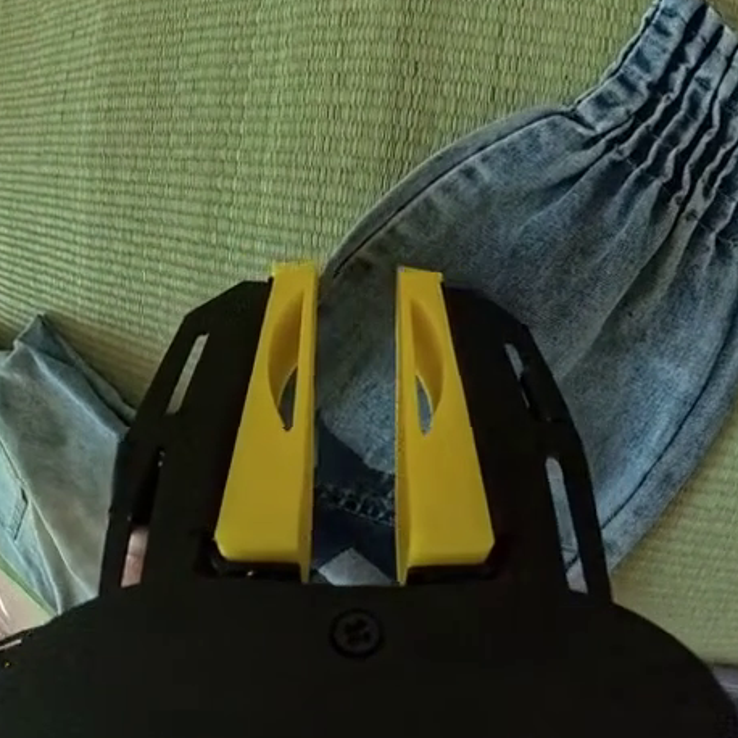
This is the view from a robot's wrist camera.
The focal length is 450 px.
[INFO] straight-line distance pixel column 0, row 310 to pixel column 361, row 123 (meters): 0.34
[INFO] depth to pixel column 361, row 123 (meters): 0.18
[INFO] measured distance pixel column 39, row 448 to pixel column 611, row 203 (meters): 0.41
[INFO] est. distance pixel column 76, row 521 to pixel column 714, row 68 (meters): 0.50
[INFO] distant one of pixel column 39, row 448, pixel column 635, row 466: pixel column 39, row 448
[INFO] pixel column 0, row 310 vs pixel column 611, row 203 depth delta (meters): 0.14
